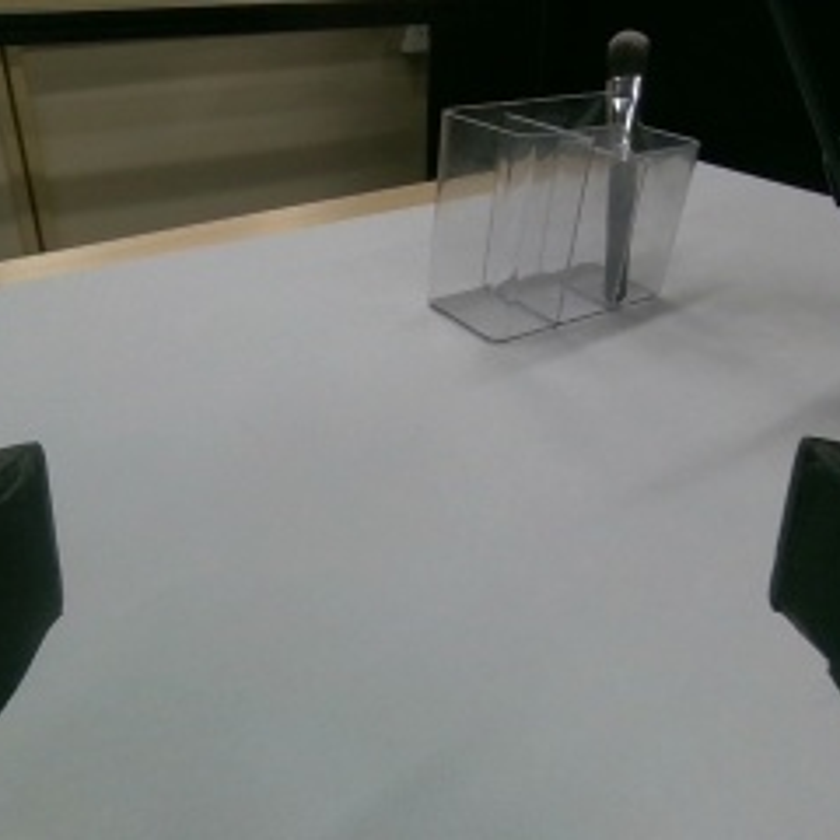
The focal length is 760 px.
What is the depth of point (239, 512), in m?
0.27
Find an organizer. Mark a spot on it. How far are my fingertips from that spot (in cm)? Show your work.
Where the fingertips would meet: pixel (405, 471), depth ≈ 11.4 cm
Organizer: pixel (558, 211), depth ≈ 35.1 cm
Ahead = object depth − fingertip depth = 35.1 − 11.4 = 23.7 cm
Right of the fingertips ≈ 9.1 cm
Down from the fingertips ≈ -10.5 cm
Straight-line distance = √(ahead² + right² + down²) = √(23.7² + 9.1² + (-10.5)²) = 27.5 cm
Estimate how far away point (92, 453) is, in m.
0.29
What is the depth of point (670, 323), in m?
0.40
